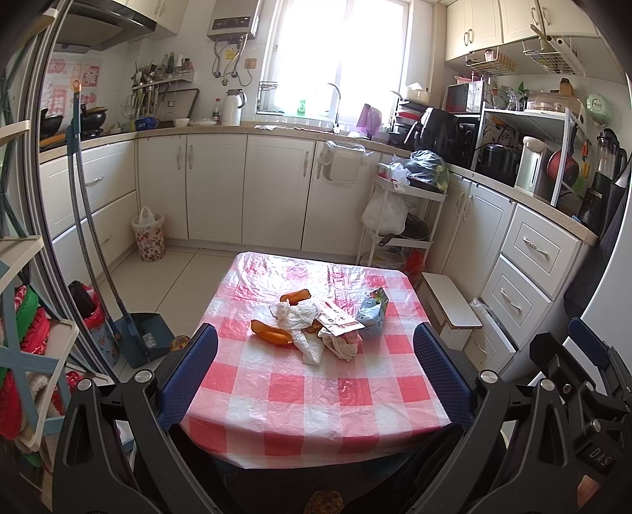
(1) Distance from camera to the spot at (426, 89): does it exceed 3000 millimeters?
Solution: No
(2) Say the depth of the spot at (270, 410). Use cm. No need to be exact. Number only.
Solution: 30
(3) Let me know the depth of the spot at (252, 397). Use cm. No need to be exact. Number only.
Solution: 31
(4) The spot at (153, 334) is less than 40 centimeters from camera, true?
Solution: No
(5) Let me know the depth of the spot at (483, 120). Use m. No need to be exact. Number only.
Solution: 1.00
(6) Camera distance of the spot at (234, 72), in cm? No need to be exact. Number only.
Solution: 137
